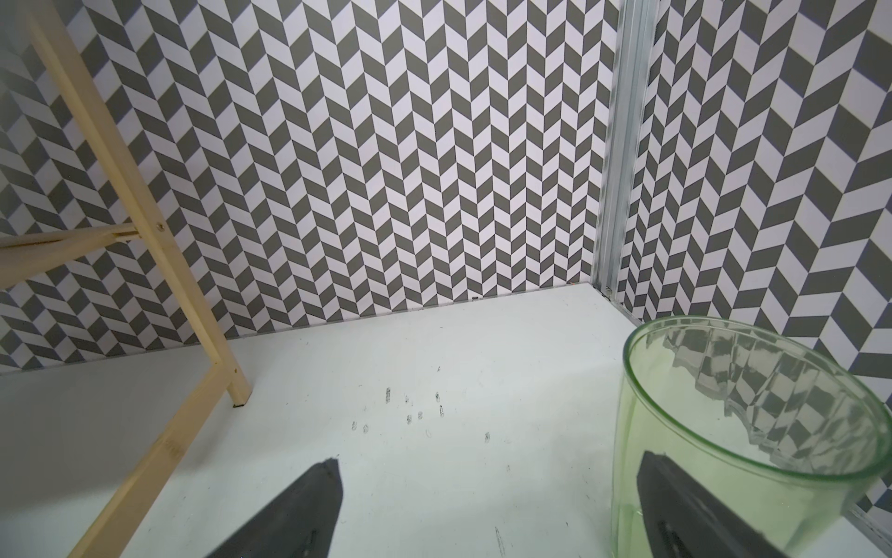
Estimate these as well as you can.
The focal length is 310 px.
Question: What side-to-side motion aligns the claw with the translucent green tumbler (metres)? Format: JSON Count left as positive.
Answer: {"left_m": -0.094}

